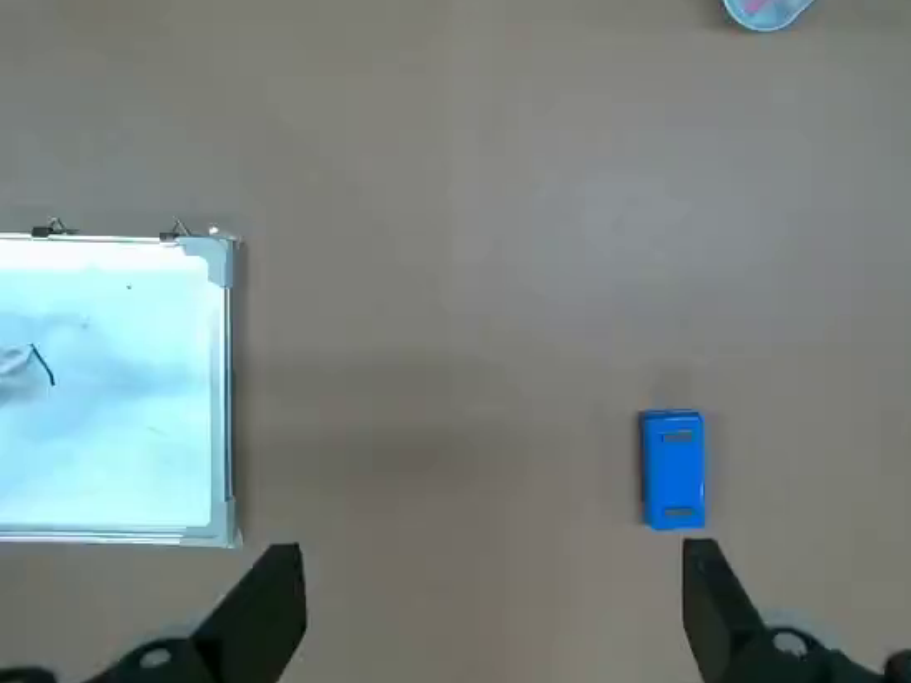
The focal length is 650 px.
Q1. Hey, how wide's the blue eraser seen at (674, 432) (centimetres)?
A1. 5.6 centimetres or so.

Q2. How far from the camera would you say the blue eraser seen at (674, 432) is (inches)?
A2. Roughly 23.4 inches from the viewpoint.

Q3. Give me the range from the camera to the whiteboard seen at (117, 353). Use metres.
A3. That's 0.607 metres.

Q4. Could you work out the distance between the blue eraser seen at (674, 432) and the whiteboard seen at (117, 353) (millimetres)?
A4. That's roughly 531 millimetres.

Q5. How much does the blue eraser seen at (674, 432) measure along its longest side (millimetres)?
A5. Roughly 110 millimetres at its longest.

